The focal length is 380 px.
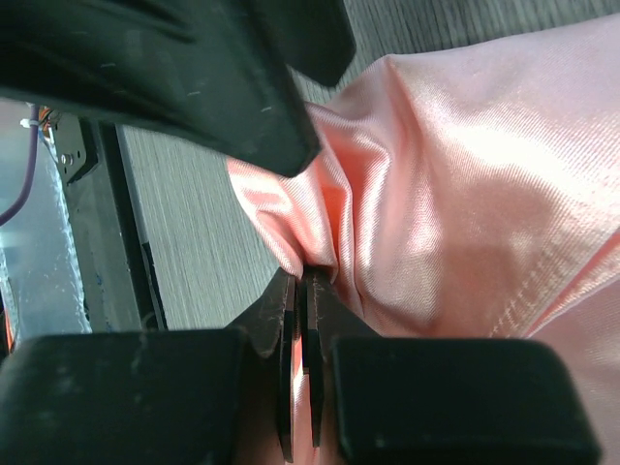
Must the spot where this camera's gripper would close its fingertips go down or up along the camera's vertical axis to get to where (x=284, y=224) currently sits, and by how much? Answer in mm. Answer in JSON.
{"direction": "up", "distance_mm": 21}

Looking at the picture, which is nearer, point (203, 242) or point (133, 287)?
point (203, 242)

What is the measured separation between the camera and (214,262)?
0.680 feet

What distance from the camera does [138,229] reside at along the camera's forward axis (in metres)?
0.286

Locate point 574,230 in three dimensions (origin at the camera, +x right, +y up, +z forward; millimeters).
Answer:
(67, 1, 95)

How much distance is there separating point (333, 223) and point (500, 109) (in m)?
0.058

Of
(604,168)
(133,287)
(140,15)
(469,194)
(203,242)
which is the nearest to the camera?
(140,15)

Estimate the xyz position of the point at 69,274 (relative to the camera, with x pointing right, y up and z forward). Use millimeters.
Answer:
(-243, -43, 377)

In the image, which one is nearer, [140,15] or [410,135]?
[140,15]

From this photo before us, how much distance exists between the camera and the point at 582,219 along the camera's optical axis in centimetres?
9.3

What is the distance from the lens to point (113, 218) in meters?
0.292

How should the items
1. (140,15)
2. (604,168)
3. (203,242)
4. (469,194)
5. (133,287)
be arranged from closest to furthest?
(140,15) < (604,168) < (469,194) < (203,242) < (133,287)

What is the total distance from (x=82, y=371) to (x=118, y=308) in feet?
1.019

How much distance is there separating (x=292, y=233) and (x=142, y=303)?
0.686 ft

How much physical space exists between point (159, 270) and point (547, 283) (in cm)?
22.5

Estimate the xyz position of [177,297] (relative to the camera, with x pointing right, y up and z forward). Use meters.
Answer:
(-0.085, -0.042, 0.241)

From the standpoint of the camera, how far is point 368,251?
0.126 metres

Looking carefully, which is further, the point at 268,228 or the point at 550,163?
the point at 268,228

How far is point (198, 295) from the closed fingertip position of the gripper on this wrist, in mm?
100

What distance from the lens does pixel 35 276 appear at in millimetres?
481

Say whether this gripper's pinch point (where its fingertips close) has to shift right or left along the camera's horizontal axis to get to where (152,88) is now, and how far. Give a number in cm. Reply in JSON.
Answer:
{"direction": "left", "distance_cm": 2.9}

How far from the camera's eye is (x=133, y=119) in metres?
0.077

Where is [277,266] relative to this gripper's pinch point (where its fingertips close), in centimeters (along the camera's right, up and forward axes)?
(-1.3, 0.2, 2.3)

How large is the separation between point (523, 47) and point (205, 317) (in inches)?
7.71

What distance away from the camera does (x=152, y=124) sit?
79 millimetres

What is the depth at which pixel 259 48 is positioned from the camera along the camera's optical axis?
6.6 cm

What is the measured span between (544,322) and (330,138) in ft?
0.272
